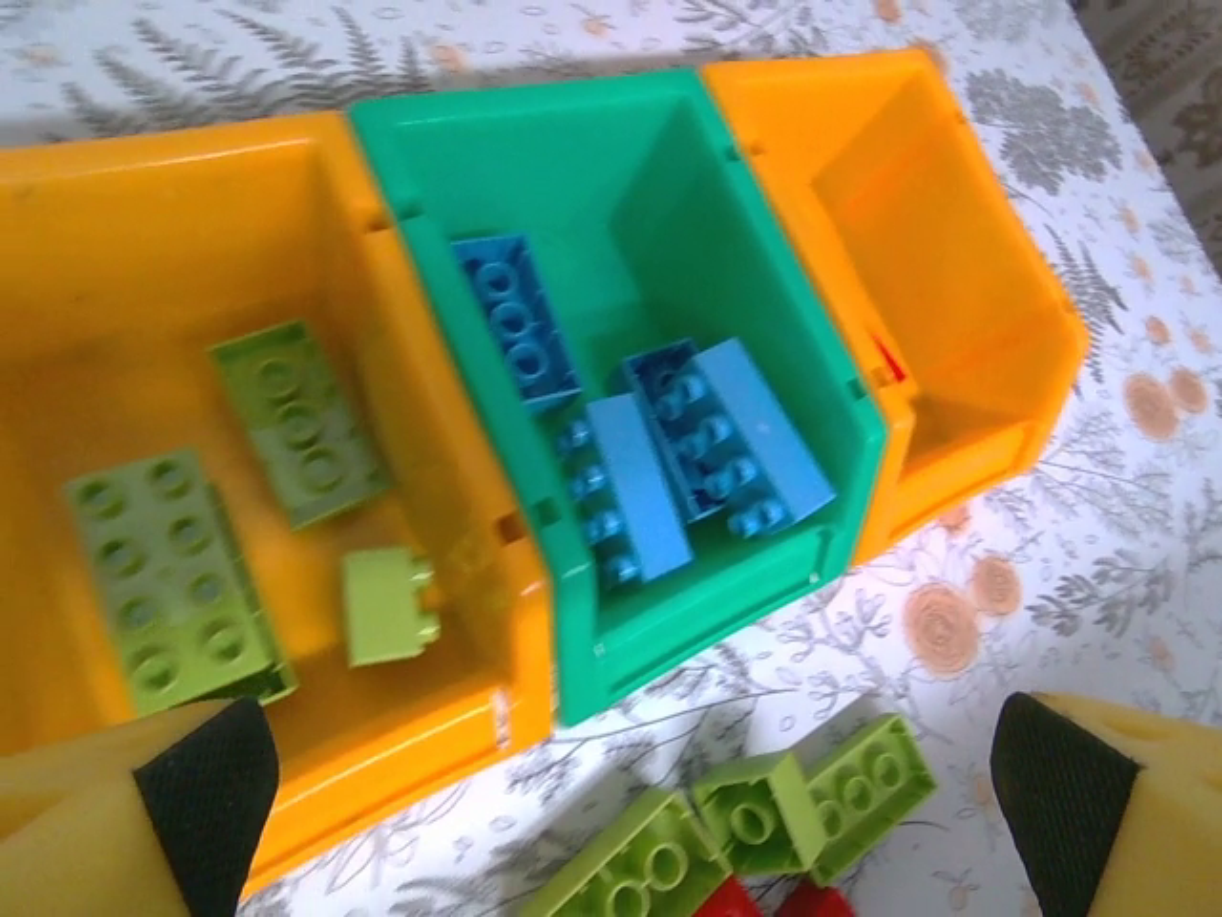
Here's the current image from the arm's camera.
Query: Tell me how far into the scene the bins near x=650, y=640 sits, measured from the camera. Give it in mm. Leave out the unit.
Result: 226
